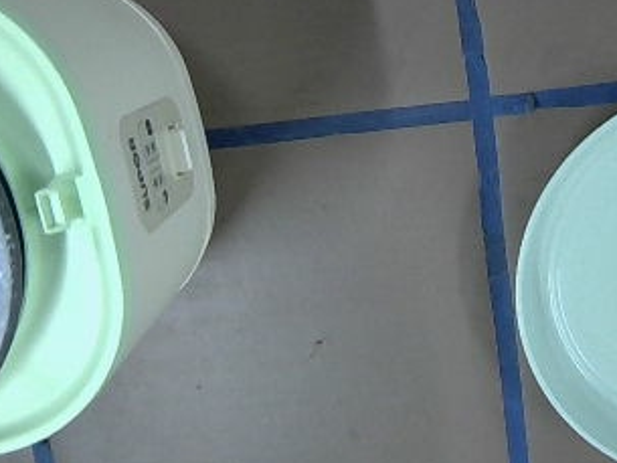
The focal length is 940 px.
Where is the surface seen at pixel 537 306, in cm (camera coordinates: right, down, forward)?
(10.8, 3.6, 44.0)

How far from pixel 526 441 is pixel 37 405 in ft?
0.82

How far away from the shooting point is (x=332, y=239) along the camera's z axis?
1.531 feet

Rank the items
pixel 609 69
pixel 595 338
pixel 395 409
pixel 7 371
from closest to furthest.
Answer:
pixel 7 371, pixel 609 69, pixel 595 338, pixel 395 409

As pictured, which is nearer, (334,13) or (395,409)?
(334,13)

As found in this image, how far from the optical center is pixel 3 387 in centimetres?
33.5

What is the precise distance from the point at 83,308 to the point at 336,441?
0.21 m

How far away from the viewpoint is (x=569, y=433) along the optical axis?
0.47 m

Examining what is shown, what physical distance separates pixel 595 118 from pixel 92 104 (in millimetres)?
233

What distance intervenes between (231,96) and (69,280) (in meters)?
0.16

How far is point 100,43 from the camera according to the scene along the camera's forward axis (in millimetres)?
349

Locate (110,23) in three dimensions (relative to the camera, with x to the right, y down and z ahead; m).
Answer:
(-0.076, -0.081, 0.373)

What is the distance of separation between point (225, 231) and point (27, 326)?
0.527 feet

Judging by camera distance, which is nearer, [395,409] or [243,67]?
[243,67]

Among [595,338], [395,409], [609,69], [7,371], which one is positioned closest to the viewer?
[7,371]

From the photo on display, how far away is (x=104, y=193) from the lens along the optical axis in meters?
0.31

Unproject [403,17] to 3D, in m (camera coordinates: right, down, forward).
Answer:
(0.044, -0.100, 0.429)

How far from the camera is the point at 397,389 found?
484 millimetres

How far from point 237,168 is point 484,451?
0.19m

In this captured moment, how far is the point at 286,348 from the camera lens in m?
0.49

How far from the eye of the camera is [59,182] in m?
0.31

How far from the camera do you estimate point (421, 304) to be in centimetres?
46.8
